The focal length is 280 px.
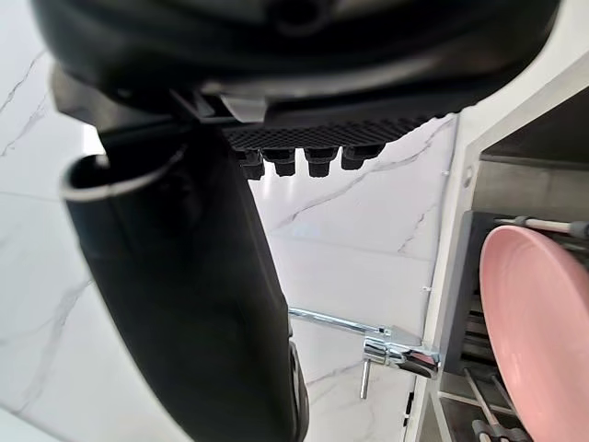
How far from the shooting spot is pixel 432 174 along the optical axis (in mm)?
487

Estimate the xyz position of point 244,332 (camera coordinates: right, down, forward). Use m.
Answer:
(-0.012, 0.025, 0.063)

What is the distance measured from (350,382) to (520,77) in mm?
552

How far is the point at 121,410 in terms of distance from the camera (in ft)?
2.568

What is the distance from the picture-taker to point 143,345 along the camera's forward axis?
5.7 centimetres

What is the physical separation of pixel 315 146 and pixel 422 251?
47.2 cm

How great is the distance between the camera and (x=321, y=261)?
21.78 inches

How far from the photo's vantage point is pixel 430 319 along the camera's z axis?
0.470 metres

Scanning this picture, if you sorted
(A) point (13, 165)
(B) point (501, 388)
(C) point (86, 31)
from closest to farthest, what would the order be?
(C) point (86, 31), (B) point (501, 388), (A) point (13, 165)

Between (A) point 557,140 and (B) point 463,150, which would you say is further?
(B) point 463,150

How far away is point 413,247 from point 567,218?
0.226m

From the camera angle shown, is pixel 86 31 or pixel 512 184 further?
pixel 512 184

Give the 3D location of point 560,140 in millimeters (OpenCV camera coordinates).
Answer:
(224, -72, 230)

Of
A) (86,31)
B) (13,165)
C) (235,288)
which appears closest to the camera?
(86,31)

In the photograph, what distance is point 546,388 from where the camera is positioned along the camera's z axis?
0.239 metres

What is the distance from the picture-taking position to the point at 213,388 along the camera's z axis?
64 millimetres

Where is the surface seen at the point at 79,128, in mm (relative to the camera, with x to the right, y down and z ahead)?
(-585, -261, 740)

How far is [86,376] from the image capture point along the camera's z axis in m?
0.810

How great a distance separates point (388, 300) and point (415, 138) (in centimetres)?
30.1

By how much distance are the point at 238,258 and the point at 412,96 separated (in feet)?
0.156

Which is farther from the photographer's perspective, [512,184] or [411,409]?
[411,409]

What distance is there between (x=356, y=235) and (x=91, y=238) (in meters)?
0.504

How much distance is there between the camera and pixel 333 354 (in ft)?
1.819
